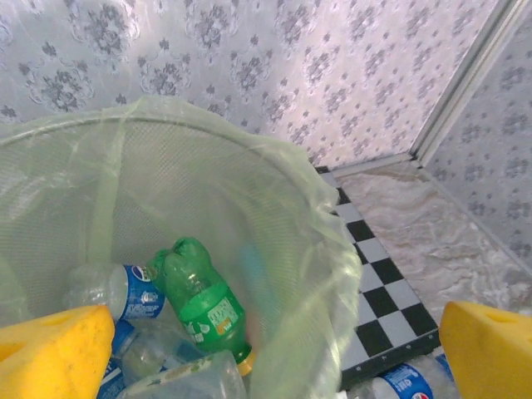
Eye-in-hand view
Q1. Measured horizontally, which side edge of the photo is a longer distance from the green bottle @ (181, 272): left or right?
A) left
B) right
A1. B

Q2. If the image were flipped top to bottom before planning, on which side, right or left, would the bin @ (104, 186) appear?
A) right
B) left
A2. B

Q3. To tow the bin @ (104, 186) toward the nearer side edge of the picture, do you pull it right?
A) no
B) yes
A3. A

